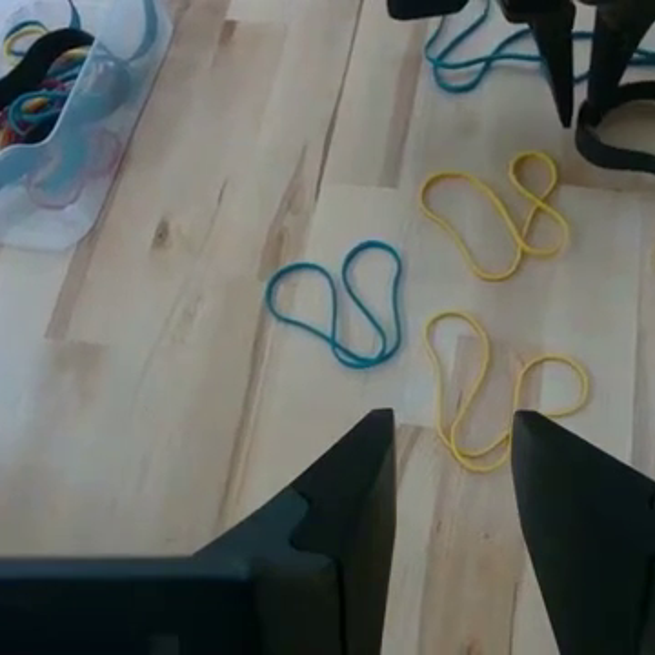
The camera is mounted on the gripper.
**What is the fingertip distance to the bin @ (6, 126)?**
0.36 m

